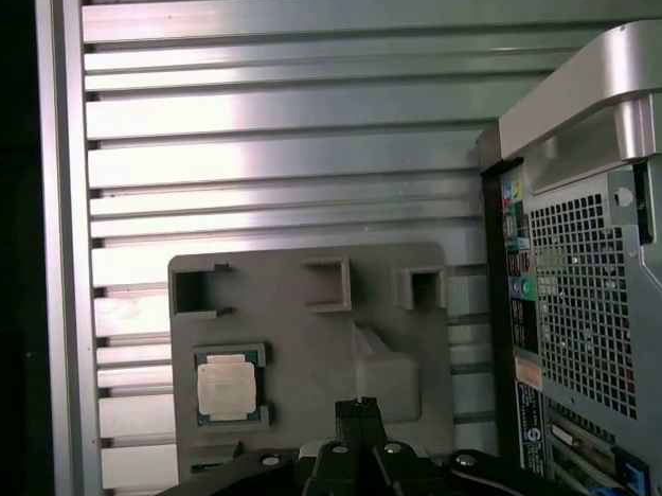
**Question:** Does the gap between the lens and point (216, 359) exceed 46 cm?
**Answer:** no

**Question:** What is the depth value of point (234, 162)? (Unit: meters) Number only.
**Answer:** 0.342

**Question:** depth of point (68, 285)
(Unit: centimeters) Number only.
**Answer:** 33.4

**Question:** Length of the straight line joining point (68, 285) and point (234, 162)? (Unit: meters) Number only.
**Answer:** 0.166

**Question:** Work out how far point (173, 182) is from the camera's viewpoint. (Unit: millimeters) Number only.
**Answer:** 340

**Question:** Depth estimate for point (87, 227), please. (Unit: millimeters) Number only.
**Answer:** 337

